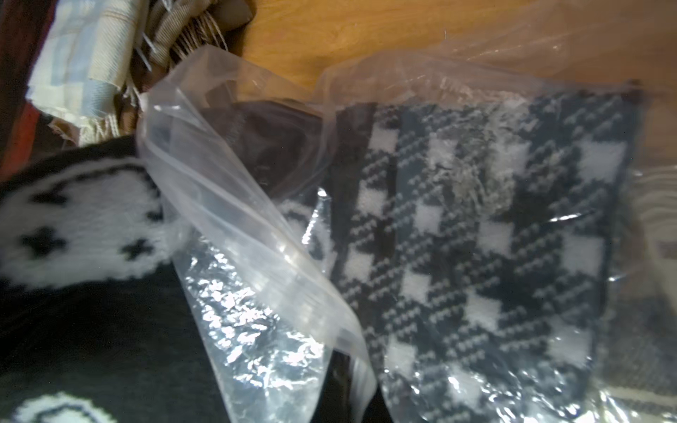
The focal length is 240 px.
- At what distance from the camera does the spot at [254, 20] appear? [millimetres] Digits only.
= 350
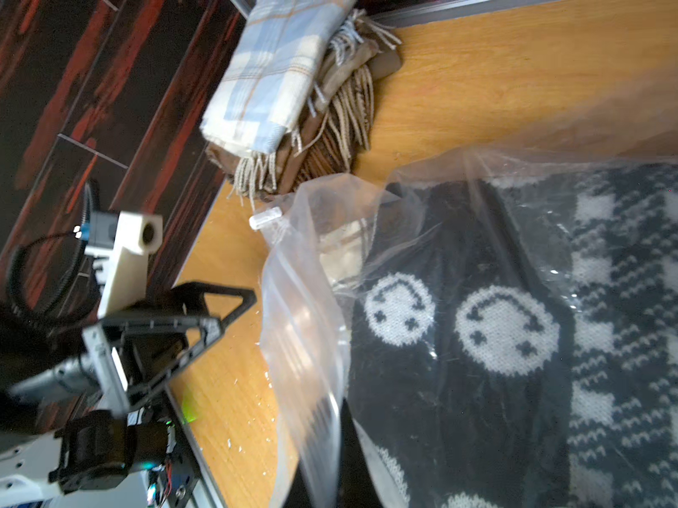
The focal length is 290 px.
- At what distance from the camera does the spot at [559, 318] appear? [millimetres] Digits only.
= 199
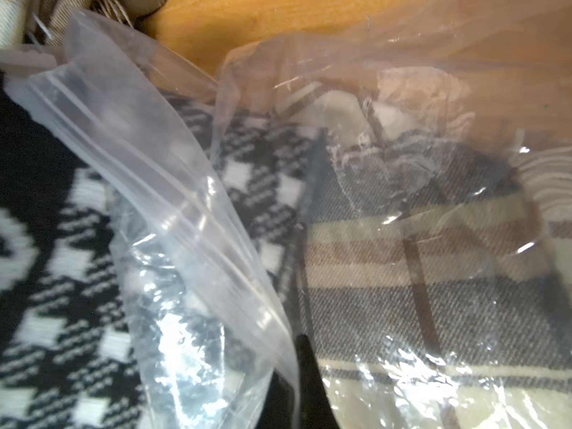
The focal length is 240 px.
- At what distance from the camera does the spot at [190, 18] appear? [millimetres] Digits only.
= 304
